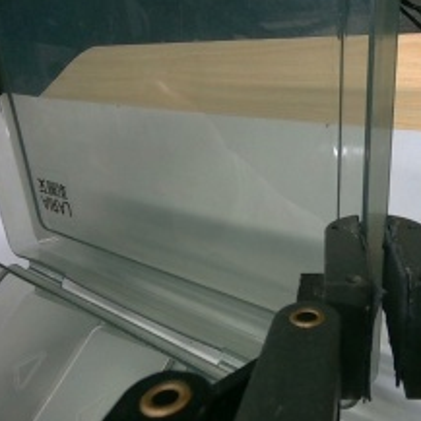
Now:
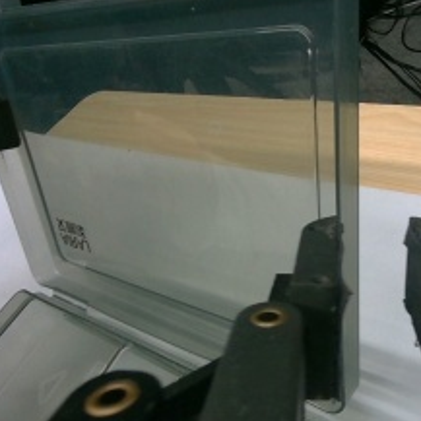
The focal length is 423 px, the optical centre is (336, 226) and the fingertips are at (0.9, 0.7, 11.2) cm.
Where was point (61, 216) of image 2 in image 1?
[42, 174]
